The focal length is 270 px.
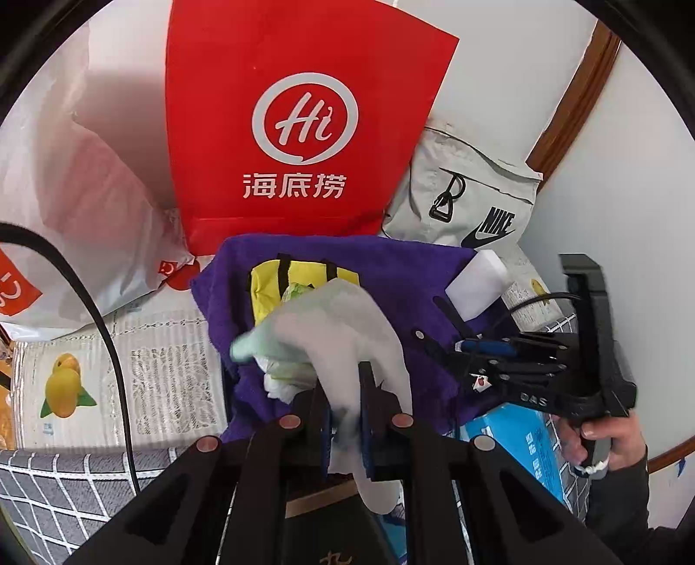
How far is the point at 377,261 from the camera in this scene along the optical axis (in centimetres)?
30.6

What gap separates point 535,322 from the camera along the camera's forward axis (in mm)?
367

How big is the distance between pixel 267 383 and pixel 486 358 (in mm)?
182

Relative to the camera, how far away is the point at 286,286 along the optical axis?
0.238 m

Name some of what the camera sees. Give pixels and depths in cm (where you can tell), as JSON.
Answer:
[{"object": "white plastic bag", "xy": [74, 196]}, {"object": "blue pack", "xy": [521, 448], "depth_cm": 17.3}, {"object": "red paper bag", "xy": [296, 122], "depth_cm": 17.3}, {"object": "dark book", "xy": [330, 535]}, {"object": "fruit-print cloth", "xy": [130, 370], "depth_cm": 17.8}, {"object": "white glove", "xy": [339, 330], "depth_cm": 12.1}]

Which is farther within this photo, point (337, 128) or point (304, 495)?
point (337, 128)

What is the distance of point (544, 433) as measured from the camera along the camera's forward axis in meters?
0.186

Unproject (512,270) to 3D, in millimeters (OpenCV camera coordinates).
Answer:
(331, -62, 442)

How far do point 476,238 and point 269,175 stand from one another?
0.291 m

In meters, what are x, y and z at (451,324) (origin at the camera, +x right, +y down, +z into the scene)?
(0.130, 0.027, 0.301)

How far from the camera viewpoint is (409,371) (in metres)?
0.247

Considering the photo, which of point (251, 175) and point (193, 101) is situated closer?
point (193, 101)

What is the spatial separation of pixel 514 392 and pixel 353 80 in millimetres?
261

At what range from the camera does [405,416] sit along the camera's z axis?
0.256 feet

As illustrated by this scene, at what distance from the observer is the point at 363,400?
0.297 ft

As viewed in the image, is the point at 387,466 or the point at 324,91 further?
the point at 324,91

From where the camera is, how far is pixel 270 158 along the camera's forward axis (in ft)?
0.642

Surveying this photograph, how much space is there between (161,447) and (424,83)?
37.2 cm
